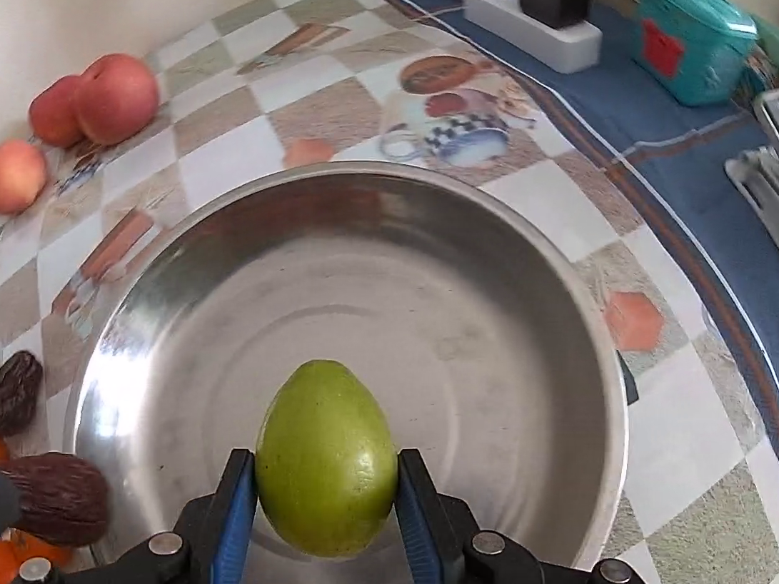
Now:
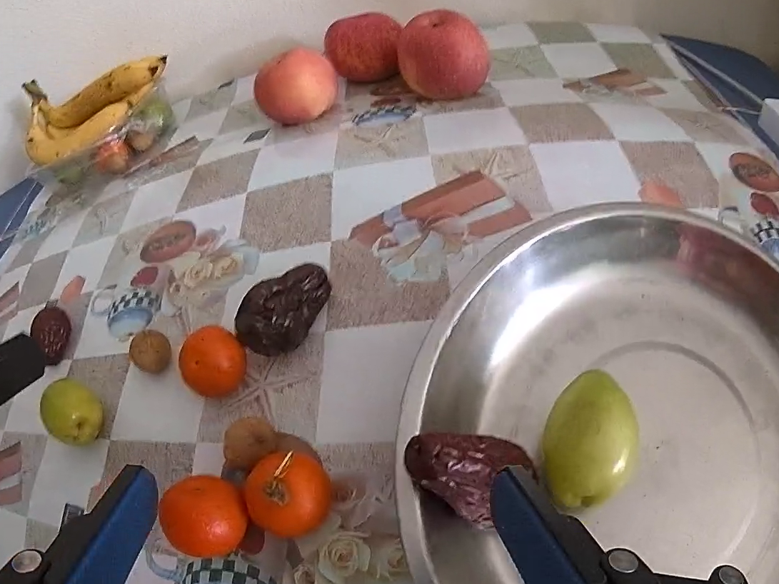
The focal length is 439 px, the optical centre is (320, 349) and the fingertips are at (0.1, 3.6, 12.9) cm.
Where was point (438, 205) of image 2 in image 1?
[105, 257]
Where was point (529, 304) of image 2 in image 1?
[165, 322]
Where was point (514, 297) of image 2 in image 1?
[144, 326]
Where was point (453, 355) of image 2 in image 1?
[99, 399]
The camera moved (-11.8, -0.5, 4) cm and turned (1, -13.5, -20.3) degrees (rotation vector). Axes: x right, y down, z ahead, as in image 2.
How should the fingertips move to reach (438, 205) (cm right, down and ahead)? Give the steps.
Same point in image 1: (105, 257)
Lens distortion: too large to triangulate
Depth ≈ 24.3 cm
Right of the camera ≈ 7.0 cm
Down from the camera ≈ -8.5 cm
Offset = (right, down, depth) − fingertips = (7.0, -8.5, 24.3) − (0.1, 3.6, 12.9) = (6.9, -12.1, 11.4) cm
Would the fingertips close on that exact spot? no
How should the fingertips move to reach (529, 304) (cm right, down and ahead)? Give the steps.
Same point in image 1: (165, 322)
Lens distortion: too large to triangulate
Depth ≈ 18.8 cm
Right of the camera ≈ 9.8 cm
Down from the camera ≈ -2.1 cm
Offset = (right, down, depth) − fingertips = (9.8, -2.1, 18.8) − (0.1, 3.6, 12.9) = (9.7, -5.7, 5.9) cm
Would the fingertips close on that exact spot? no
